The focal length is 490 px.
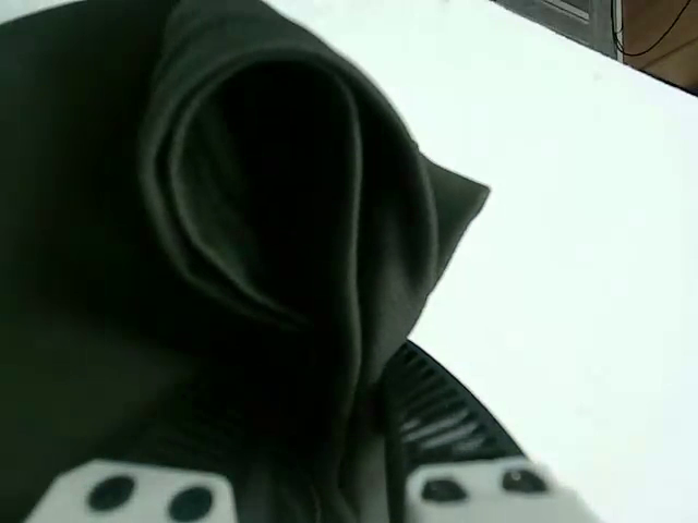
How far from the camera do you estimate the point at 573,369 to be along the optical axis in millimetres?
283

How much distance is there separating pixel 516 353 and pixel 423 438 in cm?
19.4

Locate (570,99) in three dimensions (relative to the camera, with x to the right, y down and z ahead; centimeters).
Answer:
(13.5, -10.4, 31.6)

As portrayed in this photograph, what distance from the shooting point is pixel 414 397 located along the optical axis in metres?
0.102

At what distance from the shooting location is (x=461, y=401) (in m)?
0.100

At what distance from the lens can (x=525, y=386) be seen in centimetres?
26.7

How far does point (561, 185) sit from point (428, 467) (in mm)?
259

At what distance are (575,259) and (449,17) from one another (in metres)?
0.161

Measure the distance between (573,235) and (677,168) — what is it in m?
0.120

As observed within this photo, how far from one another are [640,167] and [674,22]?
1.114 metres

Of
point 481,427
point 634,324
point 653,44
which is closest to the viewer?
point 481,427

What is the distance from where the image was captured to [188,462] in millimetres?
82

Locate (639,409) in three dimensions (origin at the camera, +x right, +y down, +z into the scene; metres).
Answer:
(0.170, 0.089, 0.300)

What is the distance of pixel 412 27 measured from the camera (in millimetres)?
274

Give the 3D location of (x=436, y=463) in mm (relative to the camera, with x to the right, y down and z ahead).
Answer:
(13, 34, 83)

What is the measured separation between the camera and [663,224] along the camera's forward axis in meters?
0.335

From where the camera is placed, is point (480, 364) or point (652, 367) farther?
point (652, 367)

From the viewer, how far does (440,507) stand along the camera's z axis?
7.3cm

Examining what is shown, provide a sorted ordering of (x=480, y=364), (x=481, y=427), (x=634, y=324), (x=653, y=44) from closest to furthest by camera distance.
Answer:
(x=481, y=427)
(x=480, y=364)
(x=634, y=324)
(x=653, y=44)

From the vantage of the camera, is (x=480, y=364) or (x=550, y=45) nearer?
(x=480, y=364)

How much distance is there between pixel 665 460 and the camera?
0.994 ft

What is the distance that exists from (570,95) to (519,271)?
0.418 feet

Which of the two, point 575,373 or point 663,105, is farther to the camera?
point 663,105
